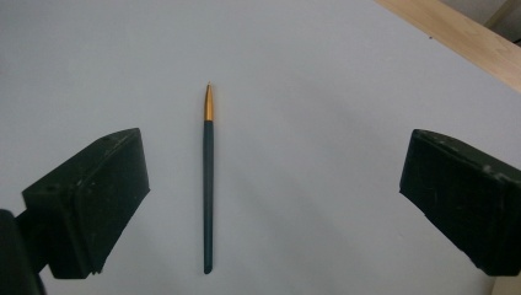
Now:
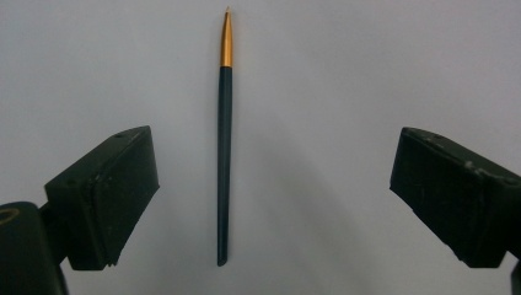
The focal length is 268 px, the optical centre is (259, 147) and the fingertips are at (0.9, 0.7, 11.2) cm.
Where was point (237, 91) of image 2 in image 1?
[218, 137]
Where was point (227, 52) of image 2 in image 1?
[209, 110]
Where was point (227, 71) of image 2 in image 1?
[210, 124]
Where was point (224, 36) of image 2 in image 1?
[206, 100]
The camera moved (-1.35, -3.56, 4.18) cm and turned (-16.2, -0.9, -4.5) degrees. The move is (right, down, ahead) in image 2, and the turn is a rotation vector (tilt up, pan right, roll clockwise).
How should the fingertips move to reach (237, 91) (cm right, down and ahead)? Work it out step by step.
Same point in image 1: (218, 137)
Lens distortion: small
Without the rotation = (218, 137) rotated by (16.2, 0.9, 4.5) degrees = (224, 55)
Parallax in y = 55 − 91 = -36 px
Pixels from centre = 55 − 147 = -92 px
Depth = (focal length × move down − pixels from centre × move ahead) ÷ parallax = (268 × (-3.56) − (-92) × 4.18) ÷ (-36) = (-954.08 − (-384.56)) ÷ (-36) = -569.52 ÷ (-36) = 15.8 cm
Right of the camera = (x − centre x) × depth ÷ focal length = (237 − 259) × 15.8 ÷ 268 = -1.3 cm
Down from the camera = (y − centre y) × depth ÷ focal length = (91 − 147) × 15.8 ÷ 268 = -3.3 cm
Offset = (right, down, depth) − fingertips = (-1.3, -3.3, 15.8) − (0.9, 0.7, 11.2) = (-2.2, -4.0, 4.6) cm
If I closed now, would that point be between the fingertips? no
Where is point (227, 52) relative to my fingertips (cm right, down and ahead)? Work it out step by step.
Same point in image 1: (209, 110)
Lens distortion: small
Without the rotation = (209, 110) rotated by (16.2, 0.9, 4.5) degrees = (216, 23)
Parallax in y = 23 − 52 = -29 px
Pixels from centre = 23 − 147 = -124 px
Depth = (focal length × move down − pixels from centre × move ahead) ÷ parallax = (268 × (-3.56) − (-124) × 4.18) ÷ (-29) = (-954.08 − (-518.32)) ÷ (-29) = -435.76 ÷ (-29) = 15.0 cm
Right of the camera = (x − centre x) × depth ÷ focal length = (227 − 259) × 15.0 ÷ 268 = -1.8 cm
Down from the camera = (y − centre y) × depth ÷ focal length = (52 − 147) × 15.0 ÷ 268 = -5.3 cm
Offset = (right, down, depth) − fingertips = (-1.8, -5.3, 15.0) − (0.9, 0.7, 11.2) = (-2.7, -6.0, 3.8) cm
If I closed now, would that point be between the fingertips? no
